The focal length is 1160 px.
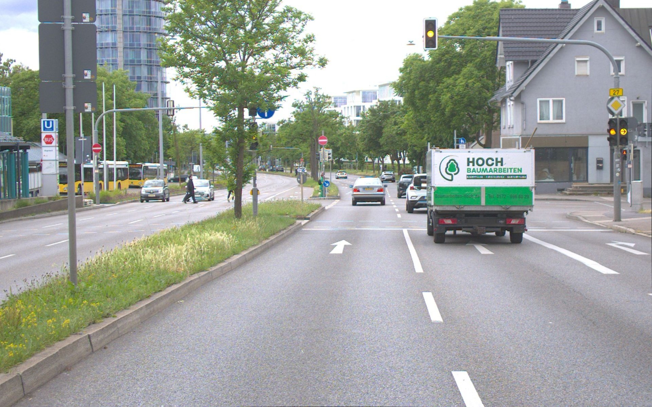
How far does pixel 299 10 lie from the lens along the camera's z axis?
31339 mm

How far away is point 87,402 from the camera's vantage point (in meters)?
7.84

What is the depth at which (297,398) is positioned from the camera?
317 inches

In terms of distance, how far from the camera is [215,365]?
941 cm

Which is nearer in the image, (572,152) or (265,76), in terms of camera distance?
(265,76)

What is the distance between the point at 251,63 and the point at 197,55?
1643 millimetres

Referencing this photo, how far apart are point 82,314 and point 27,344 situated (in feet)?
6.09

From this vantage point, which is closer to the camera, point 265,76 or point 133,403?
point 133,403

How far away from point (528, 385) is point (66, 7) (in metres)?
6.48

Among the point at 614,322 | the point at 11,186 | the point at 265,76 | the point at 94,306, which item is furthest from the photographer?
the point at 11,186

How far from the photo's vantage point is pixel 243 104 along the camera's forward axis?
29233 mm

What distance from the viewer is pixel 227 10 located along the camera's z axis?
3040 centimetres

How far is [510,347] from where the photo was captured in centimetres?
1056

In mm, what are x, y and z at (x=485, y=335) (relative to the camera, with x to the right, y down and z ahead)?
(1568, 1315, 11316)

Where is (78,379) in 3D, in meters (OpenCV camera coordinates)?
(-1.82, 1.33, 8.63)

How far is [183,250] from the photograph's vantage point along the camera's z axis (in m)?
16.6

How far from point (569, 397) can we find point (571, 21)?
69973mm

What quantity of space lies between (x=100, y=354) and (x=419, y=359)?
2681 mm

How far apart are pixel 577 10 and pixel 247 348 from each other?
69245mm

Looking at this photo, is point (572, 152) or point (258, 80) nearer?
point (258, 80)

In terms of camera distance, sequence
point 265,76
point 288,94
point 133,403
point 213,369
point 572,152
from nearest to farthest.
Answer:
point 133,403, point 213,369, point 265,76, point 288,94, point 572,152

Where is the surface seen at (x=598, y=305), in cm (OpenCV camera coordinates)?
(330, 126, 1396)

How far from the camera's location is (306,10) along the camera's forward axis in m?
31.4
